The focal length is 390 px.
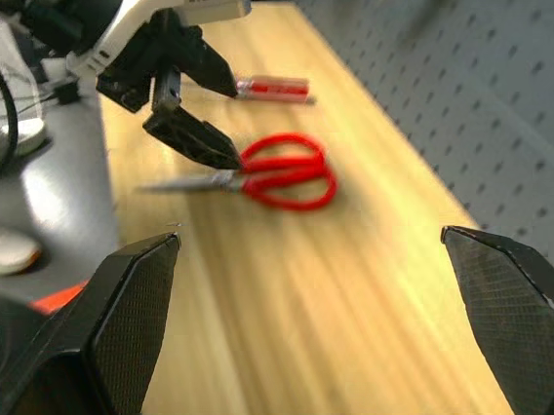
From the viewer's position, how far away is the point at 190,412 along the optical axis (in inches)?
8.33

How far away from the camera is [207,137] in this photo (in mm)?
249

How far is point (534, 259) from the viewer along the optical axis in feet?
0.249

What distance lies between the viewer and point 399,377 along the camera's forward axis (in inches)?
9.42

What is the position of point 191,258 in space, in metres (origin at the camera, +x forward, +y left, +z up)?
(0.270, 0.060, -0.036)

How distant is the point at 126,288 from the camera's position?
0.238ft

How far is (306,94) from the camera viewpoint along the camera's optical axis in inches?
16.18

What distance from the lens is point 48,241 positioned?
1018mm

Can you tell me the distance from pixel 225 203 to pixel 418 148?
0.190m

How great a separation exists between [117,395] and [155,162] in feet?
0.909

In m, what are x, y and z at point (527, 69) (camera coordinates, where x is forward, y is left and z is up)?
(0.257, -0.169, 0.093)

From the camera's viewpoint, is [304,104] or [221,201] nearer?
[221,201]

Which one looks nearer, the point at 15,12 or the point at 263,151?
the point at 15,12

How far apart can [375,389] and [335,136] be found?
231 mm

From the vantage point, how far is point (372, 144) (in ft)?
1.227

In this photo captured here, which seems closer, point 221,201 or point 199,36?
point 199,36

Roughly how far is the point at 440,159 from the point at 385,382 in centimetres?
19.9

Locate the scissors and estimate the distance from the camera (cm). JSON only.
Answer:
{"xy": [283, 171], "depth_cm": 33.8}
